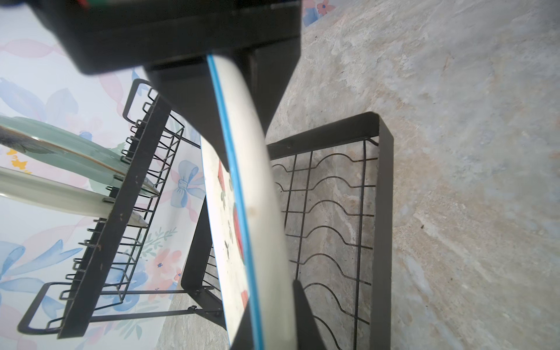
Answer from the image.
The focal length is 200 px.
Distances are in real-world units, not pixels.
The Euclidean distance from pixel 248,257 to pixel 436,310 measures 23.1 centimeters.
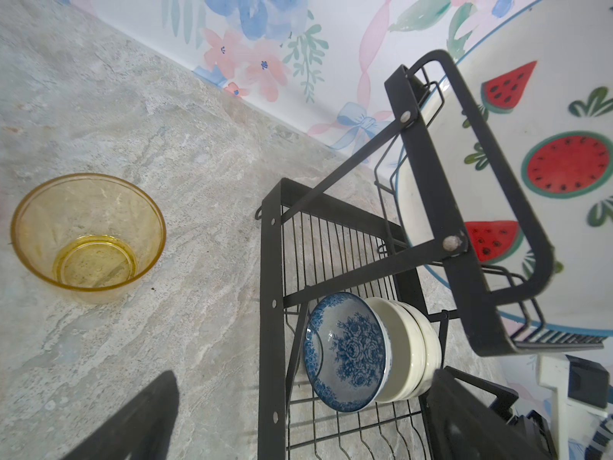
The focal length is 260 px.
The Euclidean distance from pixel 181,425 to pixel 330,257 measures 28.4 centimeters.
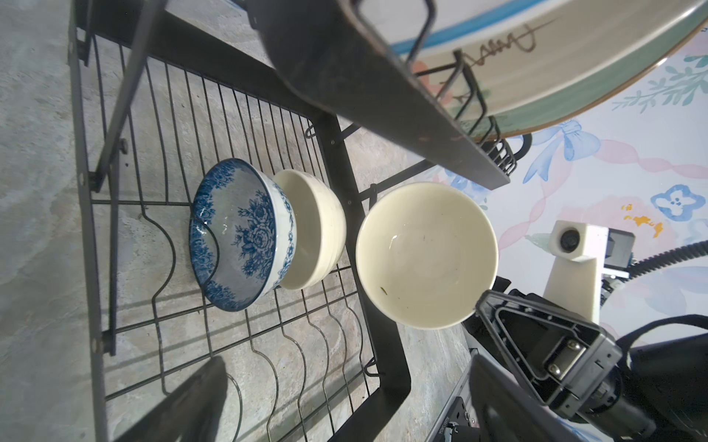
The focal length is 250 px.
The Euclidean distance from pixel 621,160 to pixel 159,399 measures 83.6 centimeters.
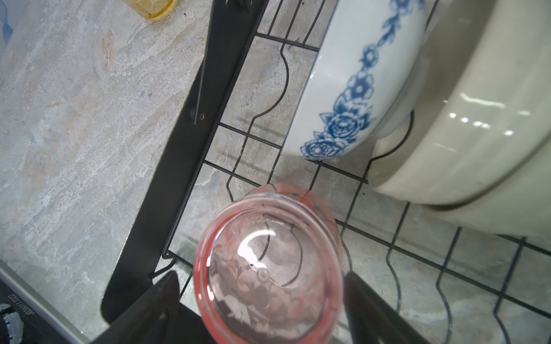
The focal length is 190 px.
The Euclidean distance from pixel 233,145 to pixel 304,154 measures 10.9 centimeters.
